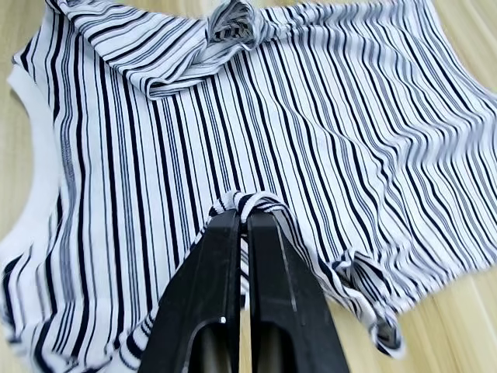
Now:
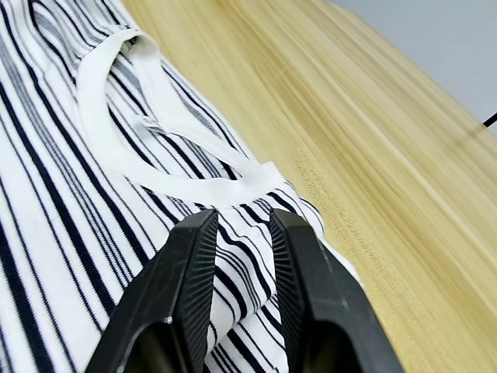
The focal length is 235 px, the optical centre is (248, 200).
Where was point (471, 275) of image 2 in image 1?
out of view
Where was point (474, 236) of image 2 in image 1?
out of view
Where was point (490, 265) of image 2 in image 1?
out of view
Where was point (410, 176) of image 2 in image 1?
out of view
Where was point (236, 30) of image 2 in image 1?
out of view
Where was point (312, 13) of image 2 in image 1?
out of view
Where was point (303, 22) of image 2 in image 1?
out of view
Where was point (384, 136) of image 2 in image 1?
out of view
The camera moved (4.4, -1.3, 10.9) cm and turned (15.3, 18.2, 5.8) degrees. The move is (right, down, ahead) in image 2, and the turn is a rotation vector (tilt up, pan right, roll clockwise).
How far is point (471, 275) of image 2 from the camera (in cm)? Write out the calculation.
Match in image 1: out of view, so can't triangulate
Depth by eye ≈ 19.4 cm
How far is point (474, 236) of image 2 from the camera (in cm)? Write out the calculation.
Match in image 1: out of view, so can't triangulate
Depth by eye ≈ 23.2 cm
